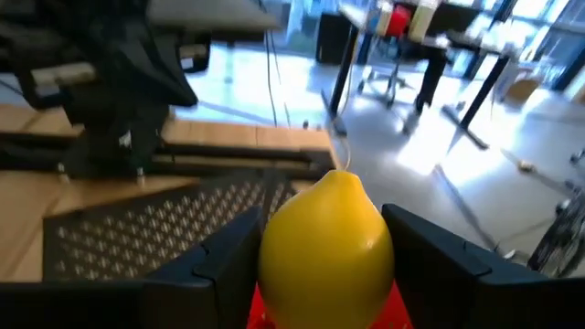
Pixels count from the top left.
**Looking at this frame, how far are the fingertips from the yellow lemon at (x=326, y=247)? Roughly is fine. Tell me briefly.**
Something like 30 millimetres.

